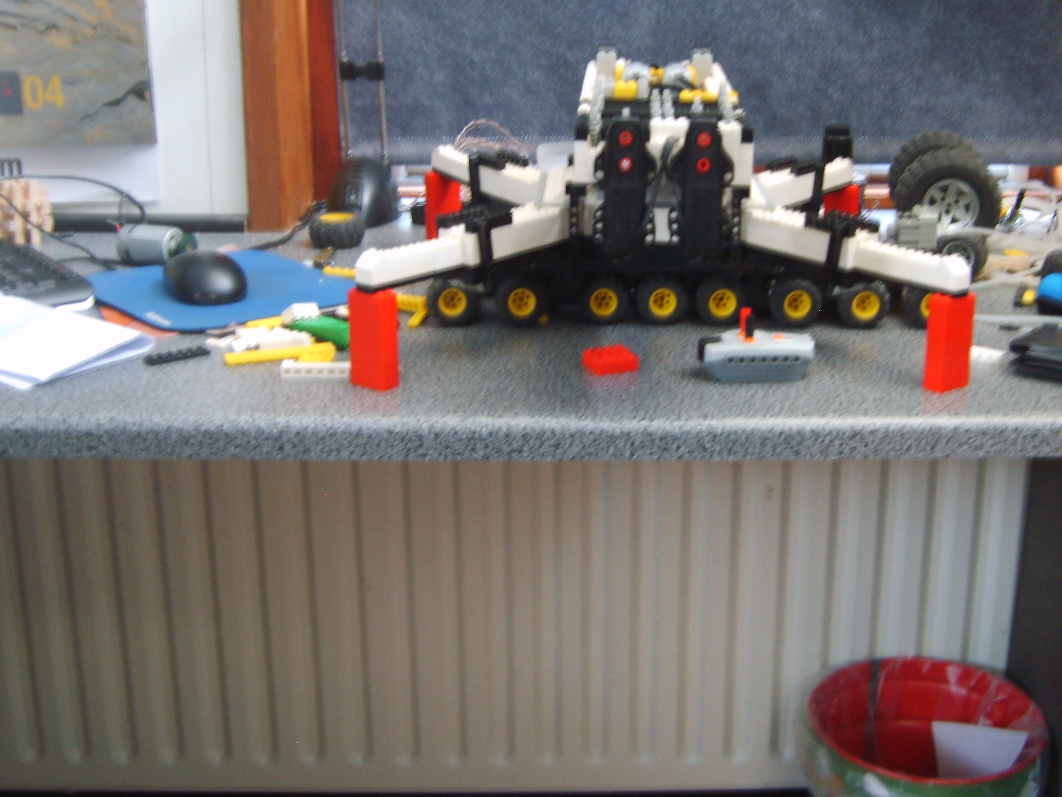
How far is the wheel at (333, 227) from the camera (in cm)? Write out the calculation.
Edge pixels: (308, 227), (366, 227)
Actual size: about 5.9 cm
Apparent size = 366 - 308 = 58 px
Focal length: about 1350 px
Distance from the camera = focal length * actual size / apparent size = 1350 * 5.9 / 58 = 137.3 cm
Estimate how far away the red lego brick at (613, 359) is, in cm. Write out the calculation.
Edge pixels: (583, 364), (637, 355)
Actual size: about 4.2 cm
Apparent size = sqrt((637 - 583)^2 + (364 - 355)^2) = 55 px
Distance from the camera = focal length * actual size / apparent size = 1350 * 4.2 / 55 = 103.1 cm
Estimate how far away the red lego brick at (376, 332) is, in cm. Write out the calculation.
Edge pixels: (372, 292), (375, 389)
Actual size: about 6.9 cm
Apparent size = sqrt((375 - 372)^2 + (389 - 292)^2) = 97 px
Distance from the camera = focal length * actual size / apparent size = 1350 * 6.9 / 97 = 96.0 cm
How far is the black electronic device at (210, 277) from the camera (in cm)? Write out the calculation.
Edge pixels: (165, 277), (245, 277)
Actual size: about 7.0 cm
Apparent size = 245 - 165 = 80 px
Distance from the camera = focal length * actual size / apparent size = 1350 * 7.0 / 80 = 118.1 cm
